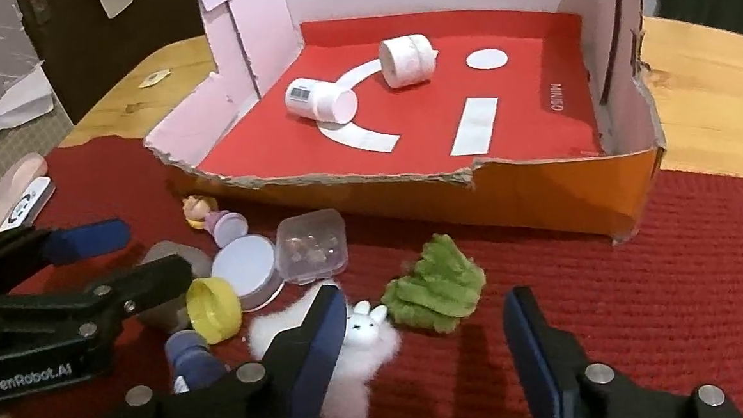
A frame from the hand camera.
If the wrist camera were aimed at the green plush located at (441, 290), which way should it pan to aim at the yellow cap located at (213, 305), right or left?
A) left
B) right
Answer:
A
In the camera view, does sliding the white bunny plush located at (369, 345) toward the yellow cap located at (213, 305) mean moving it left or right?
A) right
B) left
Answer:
B
